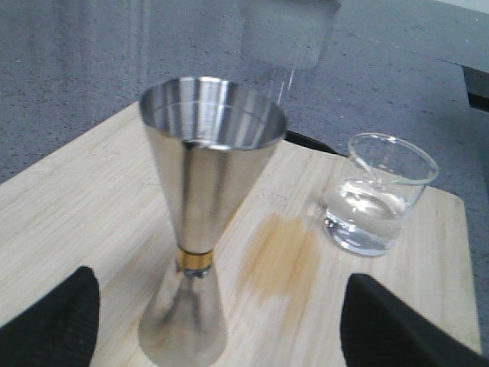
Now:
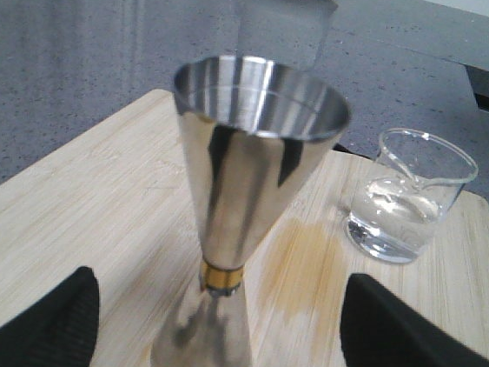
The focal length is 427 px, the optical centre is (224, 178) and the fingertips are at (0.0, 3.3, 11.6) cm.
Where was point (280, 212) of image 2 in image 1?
[236, 208]
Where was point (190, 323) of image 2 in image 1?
[169, 299]
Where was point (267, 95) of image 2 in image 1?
[223, 108]
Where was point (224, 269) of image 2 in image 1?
[195, 253]
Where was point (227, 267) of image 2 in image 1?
[197, 251]
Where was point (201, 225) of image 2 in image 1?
[175, 218]
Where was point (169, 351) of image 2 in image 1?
[153, 323]
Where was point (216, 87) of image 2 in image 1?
[179, 103]
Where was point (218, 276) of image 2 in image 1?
[191, 260]
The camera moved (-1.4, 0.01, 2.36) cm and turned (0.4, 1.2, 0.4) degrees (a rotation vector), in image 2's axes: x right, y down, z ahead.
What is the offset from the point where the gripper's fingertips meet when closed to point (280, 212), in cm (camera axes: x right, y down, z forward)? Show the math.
Same point in image 1: (236, 208)
Lens distortion: small
Without the rotation = (236, 208) rotated by (-0.4, -1.2, -0.4) degrees = (227, 211)
Disparity in x = 227 - 280 = -53 px
Pixels from centre = 227 - 224 = 3 px
Depth = (focal length * move right - pixels from centre * move ahead) / disparity = (427 * (-1.4) - 3 * 2.36) / (-53) = (-597.8 - 7.08) / (-53) = -604.88 / (-53) = 11.4 cm
Right of the camera = (x - centre x) * depth / focal length = (280 - 224) * 11.4 / 427 = 1.5 cm
Down from the camera = (y - centre y) * depth / focal length = (212 - 178) * 11.4 / 427 = 0.9 cm
Offset = (right, down, depth) - fingertips = (1.5, 0.9, 11.4) - (0.0, 3.3, 11.6) = (1.5, -2.4, -0.2) cm
Would closing now pinch that exact spot? no
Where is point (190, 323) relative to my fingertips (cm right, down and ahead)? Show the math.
Same point in image 1: (169, 299)
Lens distortion: small
Without the rotation = (169, 299) rotated by (-0.4, -1.2, -0.4) degrees = (161, 303)
Disparity in x = 161 - 190 = -29 px
Pixels from centre = 161 - 224 = -63 px
Depth = (focal length * move right - pixels from centre * move ahead) / disparity = (427 * (-1.4) - (-63) * 2.36) / (-29) = (-597.8 - (-148.68)) / (-29) = -449.12 / (-29) = 15.5 cm
Right of the camera = (x - centre x) * depth / focal length = (190 - 224) * 15.5 / 427 = -1.2 cm
Down from the camera = (y - centre y) * depth / focal length = (323 - 178) * 15.5 / 427 = 5.3 cm
Offset = (right, down, depth) - fingertips = (-1.2, 5.3, 15.5) - (0.0, 3.3, 11.6) = (-1.2, 2.0, 3.9) cm
Would closing now pinch that exact spot? no
